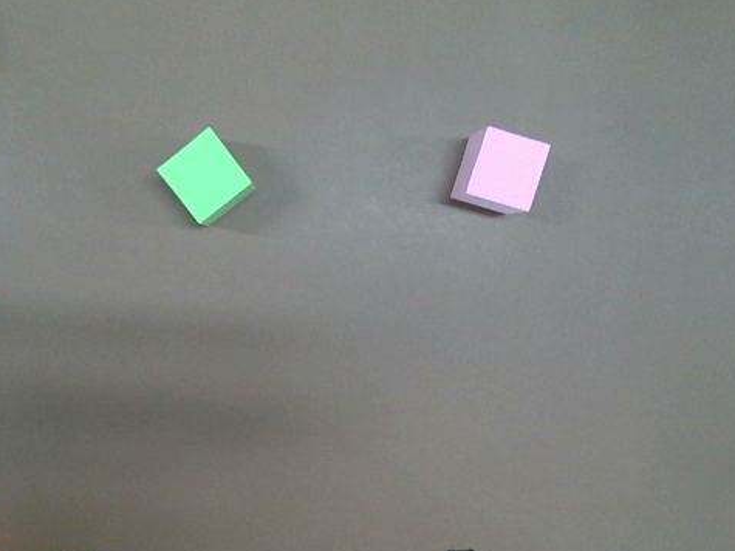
What gripper opening do I need for the pink block at (x=502, y=164)?
(a) 7.4 inches (b) 2.7 inches (c) 4.5 inches (d) 12.3 inches
(b) 2.7 inches
